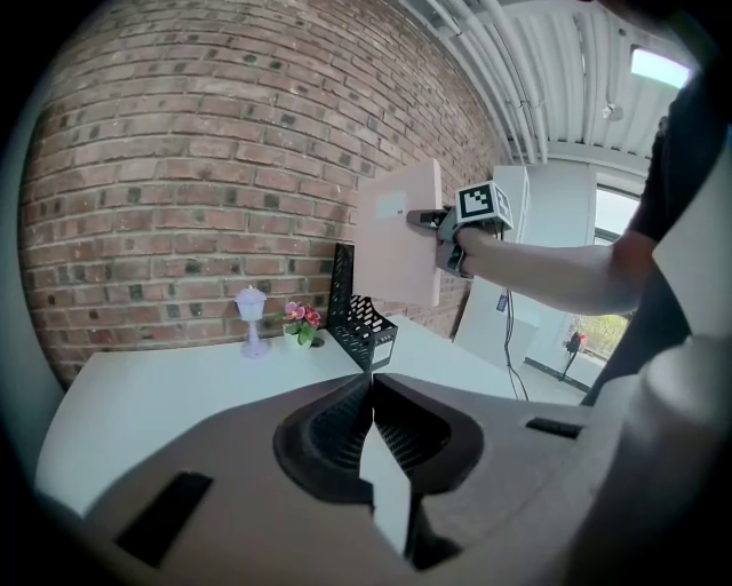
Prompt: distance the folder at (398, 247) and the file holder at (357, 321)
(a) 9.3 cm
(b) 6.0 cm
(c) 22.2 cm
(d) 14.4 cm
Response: (c)

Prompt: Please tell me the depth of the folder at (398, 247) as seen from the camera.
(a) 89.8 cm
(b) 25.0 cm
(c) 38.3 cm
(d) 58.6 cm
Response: (c)

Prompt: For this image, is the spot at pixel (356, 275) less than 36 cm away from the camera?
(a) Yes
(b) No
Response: (b)

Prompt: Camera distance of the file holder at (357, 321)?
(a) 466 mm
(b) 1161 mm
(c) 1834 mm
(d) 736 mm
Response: (a)

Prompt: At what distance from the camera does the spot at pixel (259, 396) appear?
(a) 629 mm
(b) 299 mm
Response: (b)

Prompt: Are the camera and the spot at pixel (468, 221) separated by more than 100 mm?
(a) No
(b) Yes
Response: (b)

